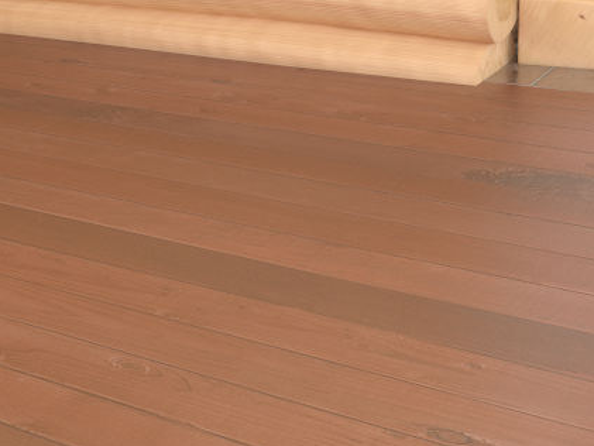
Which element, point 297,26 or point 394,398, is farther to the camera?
point 297,26

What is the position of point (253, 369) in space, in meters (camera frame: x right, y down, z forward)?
(-0.10, 0.34, 2.97)

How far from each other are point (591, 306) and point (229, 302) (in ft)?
2.97

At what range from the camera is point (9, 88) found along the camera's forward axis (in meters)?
5.14

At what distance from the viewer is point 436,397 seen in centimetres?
283

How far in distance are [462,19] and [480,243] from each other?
58.7 inches

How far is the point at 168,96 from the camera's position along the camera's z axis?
4918mm

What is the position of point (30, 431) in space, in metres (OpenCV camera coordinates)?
(-0.59, 0.46, 2.75)

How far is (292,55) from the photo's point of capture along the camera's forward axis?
5.18m

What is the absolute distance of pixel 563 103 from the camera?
460 cm

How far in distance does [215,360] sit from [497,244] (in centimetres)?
96

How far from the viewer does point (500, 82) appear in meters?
4.86

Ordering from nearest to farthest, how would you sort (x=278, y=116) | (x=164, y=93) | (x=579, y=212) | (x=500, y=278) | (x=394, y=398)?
(x=394, y=398) → (x=500, y=278) → (x=579, y=212) → (x=278, y=116) → (x=164, y=93)

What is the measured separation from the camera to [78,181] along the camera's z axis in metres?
4.12

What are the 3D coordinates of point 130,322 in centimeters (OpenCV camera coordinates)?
(-43, 26, 320)

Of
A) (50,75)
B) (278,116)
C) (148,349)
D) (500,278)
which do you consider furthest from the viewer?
(50,75)

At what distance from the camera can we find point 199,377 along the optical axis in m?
2.94

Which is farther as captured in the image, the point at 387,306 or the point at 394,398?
the point at 387,306

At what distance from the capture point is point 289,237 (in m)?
3.64

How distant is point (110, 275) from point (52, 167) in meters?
0.93

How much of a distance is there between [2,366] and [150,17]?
2.84 m

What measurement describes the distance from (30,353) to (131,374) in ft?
0.96

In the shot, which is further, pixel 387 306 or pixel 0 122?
pixel 0 122
